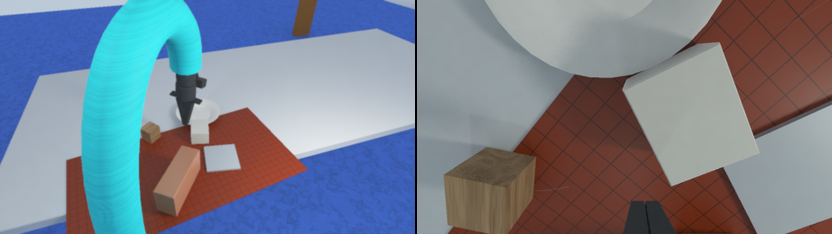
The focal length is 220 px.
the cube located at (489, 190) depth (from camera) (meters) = 0.140
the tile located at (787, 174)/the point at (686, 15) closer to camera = point at (686, 15)
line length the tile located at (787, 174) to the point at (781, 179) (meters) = 0.006
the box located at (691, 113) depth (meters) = 0.114
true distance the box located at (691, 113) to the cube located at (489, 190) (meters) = 0.134
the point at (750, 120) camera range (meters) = 0.157
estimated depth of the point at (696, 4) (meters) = 0.124
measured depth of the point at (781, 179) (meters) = 0.164
